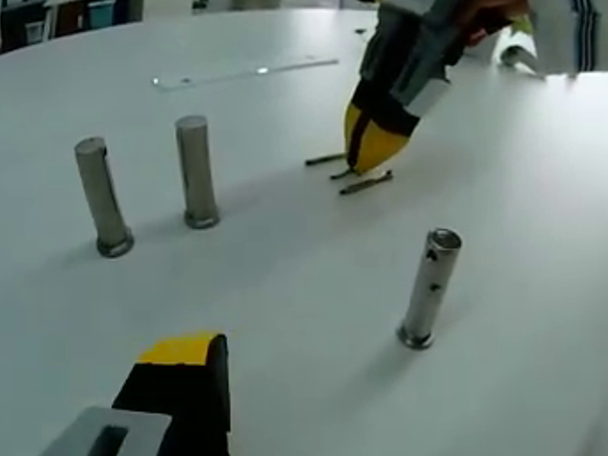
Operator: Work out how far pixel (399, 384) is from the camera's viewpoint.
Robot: about 15.2 centimetres
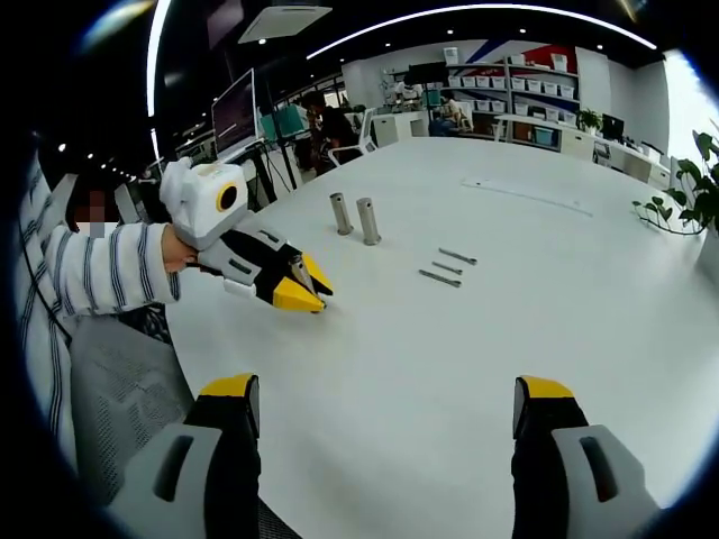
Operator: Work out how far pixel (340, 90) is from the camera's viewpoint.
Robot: about 469.5 centimetres
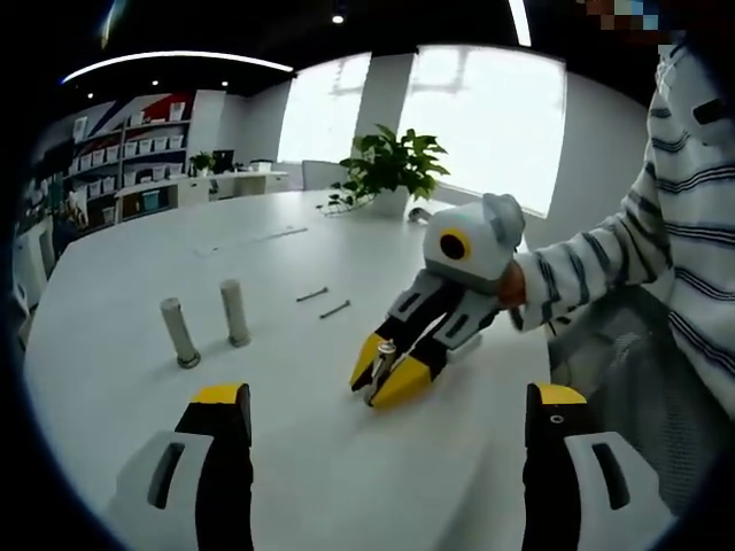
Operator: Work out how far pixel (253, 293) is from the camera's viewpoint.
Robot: about 29.4 centimetres
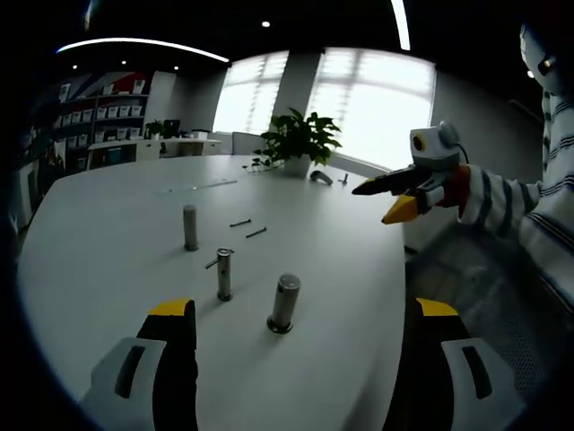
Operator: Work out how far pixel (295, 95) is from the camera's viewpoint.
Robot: about 257.9 centimetres
